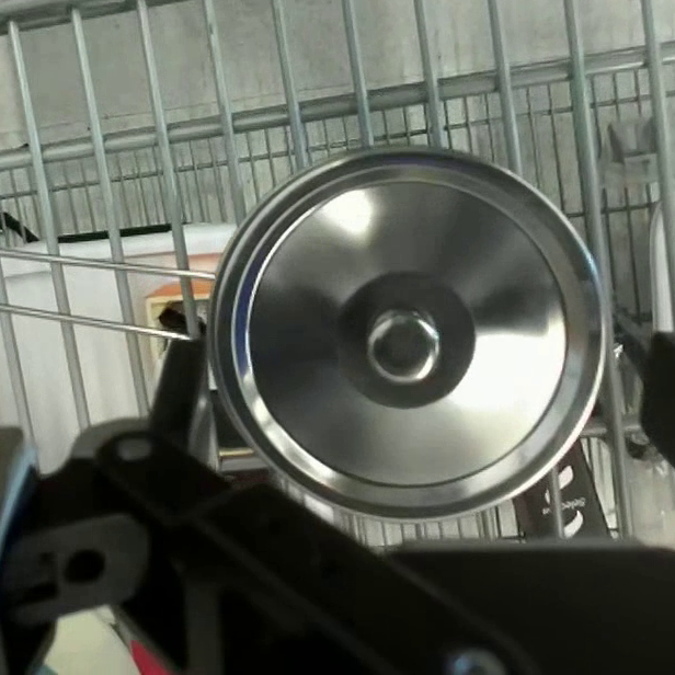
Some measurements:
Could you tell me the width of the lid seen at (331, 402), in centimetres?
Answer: 11 centimetres
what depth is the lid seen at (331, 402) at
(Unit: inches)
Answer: 9 inches
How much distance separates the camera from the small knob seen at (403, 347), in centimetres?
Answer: 22 centimetres
